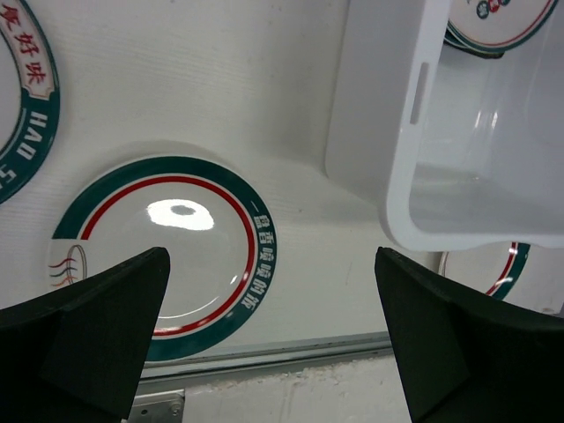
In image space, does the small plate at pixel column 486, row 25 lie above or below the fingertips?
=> Above
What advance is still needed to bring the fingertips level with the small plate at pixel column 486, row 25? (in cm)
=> 28.3 cm
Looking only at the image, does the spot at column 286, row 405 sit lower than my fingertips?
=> Yes
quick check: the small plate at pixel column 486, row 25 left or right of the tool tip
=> Right
